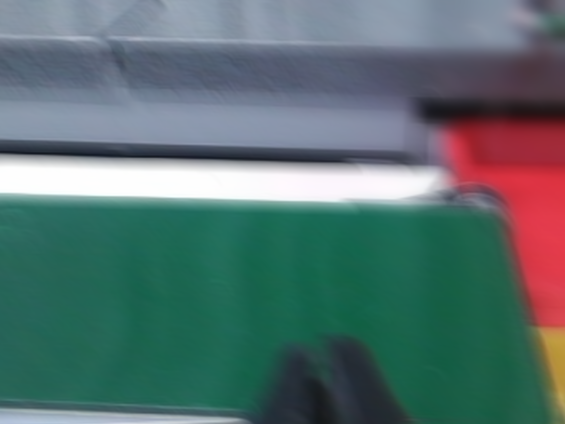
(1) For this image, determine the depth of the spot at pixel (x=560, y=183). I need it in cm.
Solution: roughly 56.0 cm
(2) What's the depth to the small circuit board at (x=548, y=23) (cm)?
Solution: roughly 53.9 cm
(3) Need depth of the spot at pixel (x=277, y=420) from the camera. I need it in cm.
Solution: roughly 9.2 cm
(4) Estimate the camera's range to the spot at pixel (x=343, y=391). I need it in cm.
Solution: roughly 9.7 cm
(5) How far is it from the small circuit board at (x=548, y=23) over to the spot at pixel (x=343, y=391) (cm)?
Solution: roughly 50.0 cm
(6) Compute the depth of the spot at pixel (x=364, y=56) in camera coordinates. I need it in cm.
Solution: roughly 54.5 cm
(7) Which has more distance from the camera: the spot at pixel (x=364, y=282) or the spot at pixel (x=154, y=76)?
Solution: the spot at pixel (x=154, y=76)
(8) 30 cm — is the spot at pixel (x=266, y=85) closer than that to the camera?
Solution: no
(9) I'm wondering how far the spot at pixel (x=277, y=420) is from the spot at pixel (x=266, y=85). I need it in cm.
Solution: roughly 48.7 cm
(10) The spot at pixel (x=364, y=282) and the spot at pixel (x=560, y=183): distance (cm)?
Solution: roughly 28.4 cm
